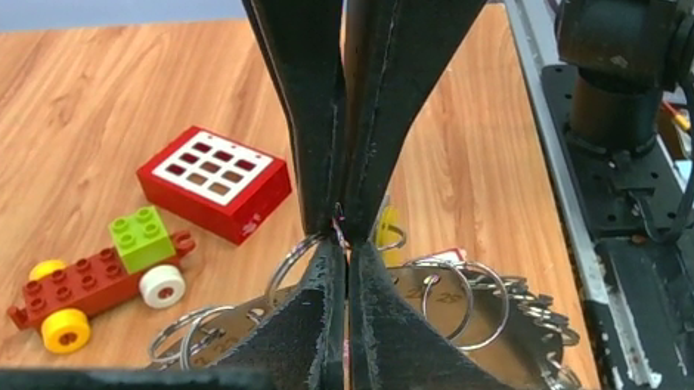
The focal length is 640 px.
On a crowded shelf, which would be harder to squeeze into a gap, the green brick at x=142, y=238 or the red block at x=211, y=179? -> the red block
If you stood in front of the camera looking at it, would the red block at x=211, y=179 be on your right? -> yes
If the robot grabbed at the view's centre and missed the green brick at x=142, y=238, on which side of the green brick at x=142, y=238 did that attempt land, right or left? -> right
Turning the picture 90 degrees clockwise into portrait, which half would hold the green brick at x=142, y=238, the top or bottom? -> top
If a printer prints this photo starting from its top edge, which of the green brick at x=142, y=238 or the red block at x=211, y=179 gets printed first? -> the red block
